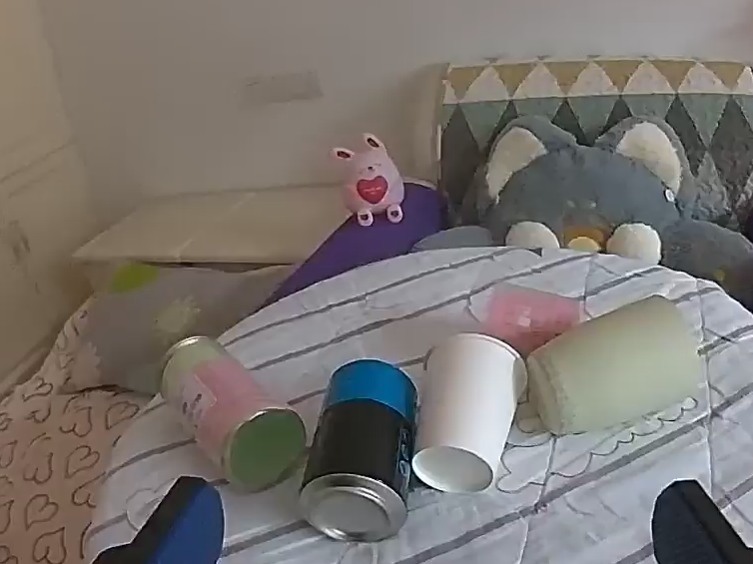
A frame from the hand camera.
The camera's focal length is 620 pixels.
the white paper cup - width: 6 cm
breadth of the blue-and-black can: 6 cm
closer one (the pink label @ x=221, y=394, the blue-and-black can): the blue-and-black can
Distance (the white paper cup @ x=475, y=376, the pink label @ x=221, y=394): 18 cm
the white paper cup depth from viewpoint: 40 cm
